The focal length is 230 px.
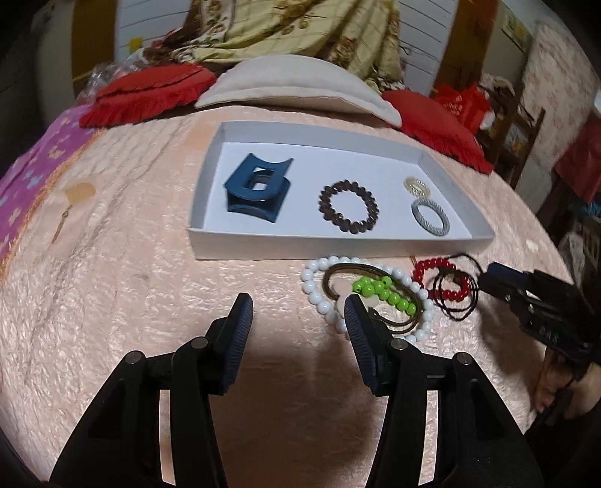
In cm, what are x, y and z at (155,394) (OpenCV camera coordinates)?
(-5.3, 5.5, 6.1)

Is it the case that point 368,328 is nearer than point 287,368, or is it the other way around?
point 368,328

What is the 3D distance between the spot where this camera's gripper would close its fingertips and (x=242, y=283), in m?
0.05

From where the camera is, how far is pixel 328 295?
16.2cm

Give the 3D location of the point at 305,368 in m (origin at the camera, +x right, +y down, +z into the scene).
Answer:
(0.005, 0.075, 0.129)

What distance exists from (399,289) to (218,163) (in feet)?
0.77

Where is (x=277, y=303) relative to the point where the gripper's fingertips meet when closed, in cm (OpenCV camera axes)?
(-1.3, 0.5, 2.5)

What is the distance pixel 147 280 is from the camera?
0.477ft

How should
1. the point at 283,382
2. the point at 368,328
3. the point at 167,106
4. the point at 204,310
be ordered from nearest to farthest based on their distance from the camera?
1. the point at 368,328
2. the point at 283,382
3. the point at 204,310
4. the point at 167,106

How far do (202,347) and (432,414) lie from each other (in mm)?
159

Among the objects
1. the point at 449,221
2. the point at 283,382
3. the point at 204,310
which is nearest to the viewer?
the point at 283,382

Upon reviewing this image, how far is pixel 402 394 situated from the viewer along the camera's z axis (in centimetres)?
5.2

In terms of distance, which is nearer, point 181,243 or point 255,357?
point 255,357

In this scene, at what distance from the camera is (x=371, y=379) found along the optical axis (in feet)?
0.22

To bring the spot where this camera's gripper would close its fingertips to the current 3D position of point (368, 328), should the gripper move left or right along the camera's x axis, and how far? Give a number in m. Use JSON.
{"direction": "right", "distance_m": 0.029}

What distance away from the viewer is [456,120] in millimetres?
476

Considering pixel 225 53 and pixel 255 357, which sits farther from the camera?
pixel 225 53

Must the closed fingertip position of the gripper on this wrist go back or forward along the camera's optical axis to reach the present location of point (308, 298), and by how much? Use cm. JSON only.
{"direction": "forward", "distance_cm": 3.0}

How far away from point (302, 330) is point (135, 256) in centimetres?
14.2

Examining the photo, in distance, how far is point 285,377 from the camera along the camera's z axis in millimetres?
123

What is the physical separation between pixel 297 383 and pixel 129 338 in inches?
4.49

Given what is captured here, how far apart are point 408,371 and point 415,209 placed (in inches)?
9.14

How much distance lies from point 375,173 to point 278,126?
0.15m

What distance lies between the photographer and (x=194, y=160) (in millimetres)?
248

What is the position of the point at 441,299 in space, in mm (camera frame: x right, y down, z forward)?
(127, 47, 172)

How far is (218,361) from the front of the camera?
0.07 meters

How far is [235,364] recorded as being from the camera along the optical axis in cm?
8.2
